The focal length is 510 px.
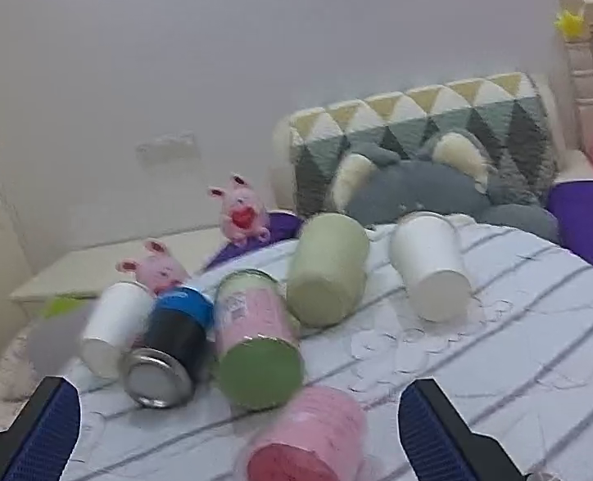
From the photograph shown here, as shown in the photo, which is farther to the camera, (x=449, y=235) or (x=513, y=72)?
(x=513, y=72)

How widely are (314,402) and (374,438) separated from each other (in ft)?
0.207

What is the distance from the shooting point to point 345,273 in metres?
0.456

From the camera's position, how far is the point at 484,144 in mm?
1097

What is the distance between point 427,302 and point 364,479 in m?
0.174

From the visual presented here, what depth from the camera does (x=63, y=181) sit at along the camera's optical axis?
1.844 meters

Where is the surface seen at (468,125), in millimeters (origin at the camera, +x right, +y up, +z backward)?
(407, 269, -1122)

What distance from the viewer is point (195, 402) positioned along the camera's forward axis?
1.286 ft

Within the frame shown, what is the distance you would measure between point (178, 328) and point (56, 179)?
1.706m

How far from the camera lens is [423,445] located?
0.326 ft

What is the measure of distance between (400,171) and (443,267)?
70.5 cm

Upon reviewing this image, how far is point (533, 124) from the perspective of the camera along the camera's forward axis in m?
1.063

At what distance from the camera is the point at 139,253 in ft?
5.519

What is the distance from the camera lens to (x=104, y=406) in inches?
16.10

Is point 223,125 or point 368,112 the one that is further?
point 223,125

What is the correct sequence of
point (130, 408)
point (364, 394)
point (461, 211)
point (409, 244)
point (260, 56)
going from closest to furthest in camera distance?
1. point (364, 394)
2. point (130, 408)
3. point (409, 244)
4. point (461, 211)
5. point (260, 56)

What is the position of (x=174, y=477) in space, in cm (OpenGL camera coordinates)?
(-8.1, -16.2, -31.2)

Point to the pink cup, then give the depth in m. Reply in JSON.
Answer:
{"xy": [302, 460], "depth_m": 0.237}
